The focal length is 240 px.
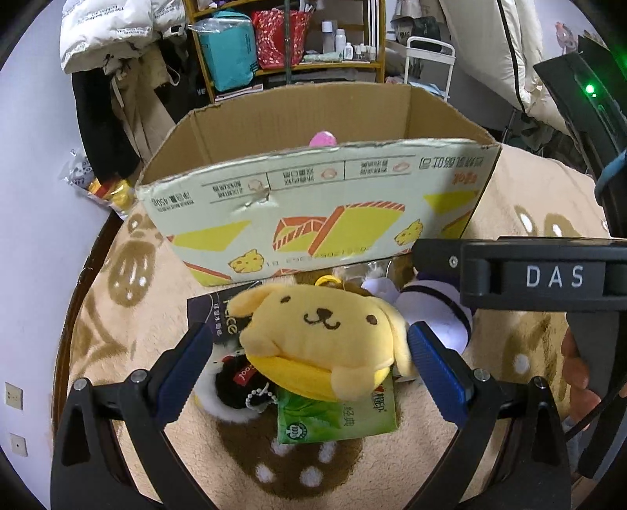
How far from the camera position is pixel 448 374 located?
0.215 feet

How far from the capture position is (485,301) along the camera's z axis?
6.1cm

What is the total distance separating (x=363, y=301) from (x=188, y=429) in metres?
0.167

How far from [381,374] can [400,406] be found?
8.3 centimetres

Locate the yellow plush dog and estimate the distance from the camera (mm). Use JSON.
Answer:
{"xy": [325, 337], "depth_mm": 108}

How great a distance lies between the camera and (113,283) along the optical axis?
230 millimetres

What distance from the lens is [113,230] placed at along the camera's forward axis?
880 mm

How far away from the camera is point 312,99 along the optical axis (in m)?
0.210

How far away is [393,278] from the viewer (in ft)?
0.651

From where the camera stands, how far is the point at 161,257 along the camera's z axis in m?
0.241

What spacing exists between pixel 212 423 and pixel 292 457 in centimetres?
6.5

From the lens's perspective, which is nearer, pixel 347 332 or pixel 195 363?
pixel 195 363

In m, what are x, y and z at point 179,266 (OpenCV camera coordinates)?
(-0.136, 0.012, 0.227)

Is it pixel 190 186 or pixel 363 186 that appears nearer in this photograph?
pixel 190 186

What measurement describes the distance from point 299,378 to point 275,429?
76 millimetres

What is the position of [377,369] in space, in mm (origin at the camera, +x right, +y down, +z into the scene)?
(30, 50, 95)

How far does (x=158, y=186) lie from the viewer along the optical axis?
0.360 feet

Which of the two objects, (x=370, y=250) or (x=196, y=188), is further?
(x=370, y=250)
